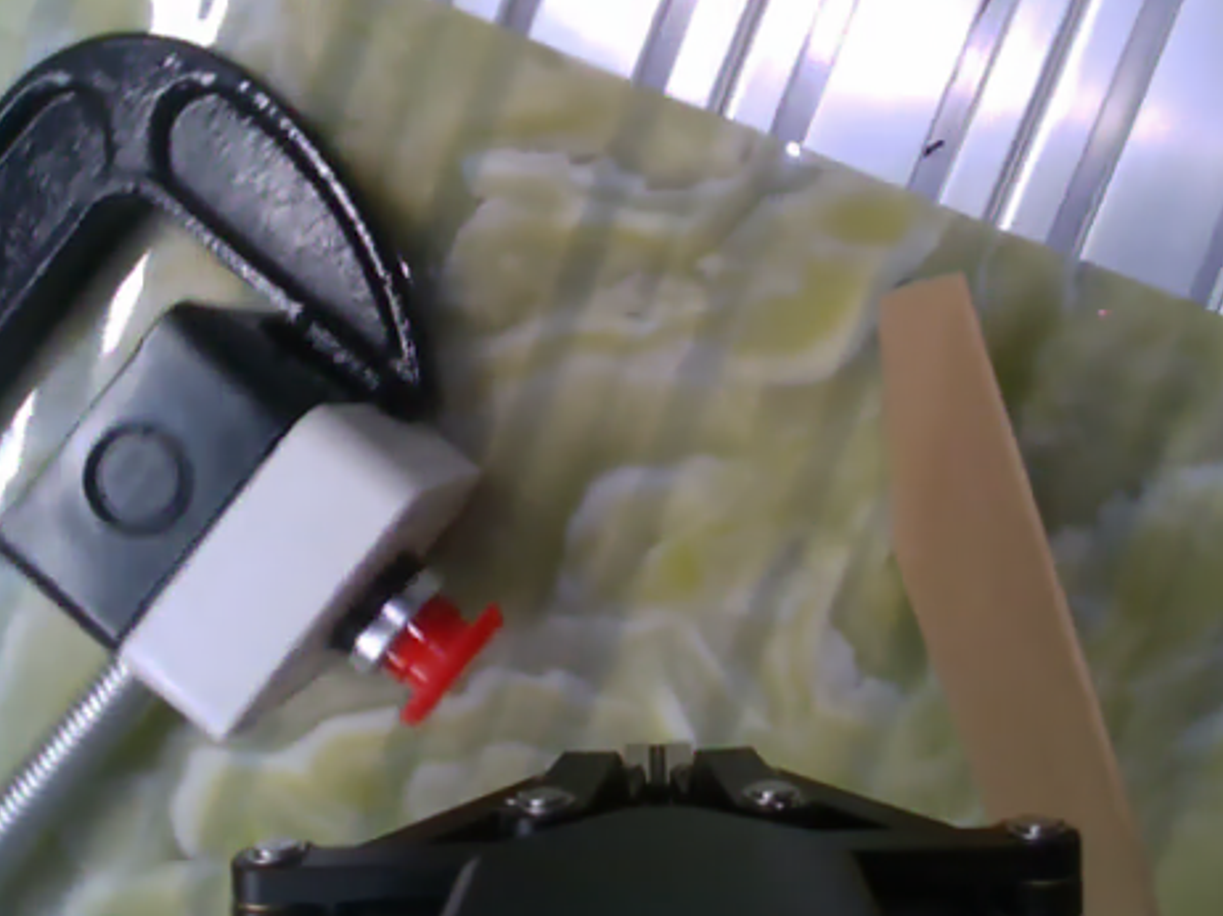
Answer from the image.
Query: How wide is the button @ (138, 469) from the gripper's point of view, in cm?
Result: Close to 2.3cm.
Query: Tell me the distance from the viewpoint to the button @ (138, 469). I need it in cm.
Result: Its depth is about 26.1cm.
